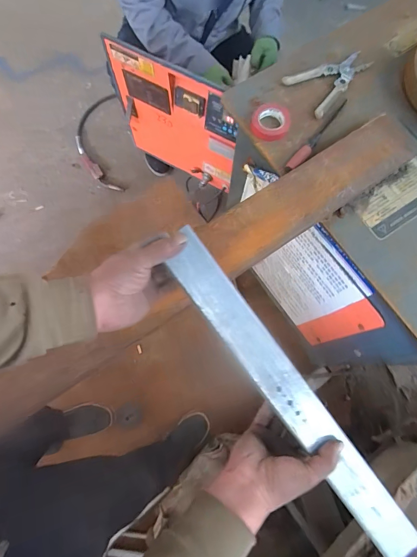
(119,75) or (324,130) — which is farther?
(119,75)

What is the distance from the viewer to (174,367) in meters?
1.31

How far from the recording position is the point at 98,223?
557mm

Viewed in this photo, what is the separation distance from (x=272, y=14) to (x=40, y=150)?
1.10m

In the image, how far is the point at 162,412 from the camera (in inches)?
49.58

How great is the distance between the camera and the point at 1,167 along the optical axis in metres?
1.49

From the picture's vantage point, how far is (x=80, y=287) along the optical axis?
35.0 centimetres

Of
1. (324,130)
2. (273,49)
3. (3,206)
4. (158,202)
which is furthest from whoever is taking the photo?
(3,206)

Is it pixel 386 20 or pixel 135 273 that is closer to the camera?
pixel 135 273

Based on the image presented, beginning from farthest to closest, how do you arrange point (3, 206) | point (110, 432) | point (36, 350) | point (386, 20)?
point (3, 206) → point (110, 432) → point (386, 20) → point (36, 350)

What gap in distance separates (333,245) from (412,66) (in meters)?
0.39

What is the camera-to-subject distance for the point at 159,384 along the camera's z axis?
4.242ft

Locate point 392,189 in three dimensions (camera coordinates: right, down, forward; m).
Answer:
(0.354, -0.171, 0.645)

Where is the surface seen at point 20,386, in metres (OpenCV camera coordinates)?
(-0.283, 0.163, 0.506)

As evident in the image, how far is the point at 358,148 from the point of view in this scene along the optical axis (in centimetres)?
62.4

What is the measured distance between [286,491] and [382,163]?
54.0 cm

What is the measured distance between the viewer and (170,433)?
119.3cm

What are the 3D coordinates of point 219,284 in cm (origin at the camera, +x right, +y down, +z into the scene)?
(1.4, 0.8, 40.9)

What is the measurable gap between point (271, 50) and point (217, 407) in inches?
48.33

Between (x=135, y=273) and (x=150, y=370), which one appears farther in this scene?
(x=150, y=370)

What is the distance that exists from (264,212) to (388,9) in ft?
2.08

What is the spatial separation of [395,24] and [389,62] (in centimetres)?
11.2

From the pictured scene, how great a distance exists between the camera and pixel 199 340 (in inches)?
52.06
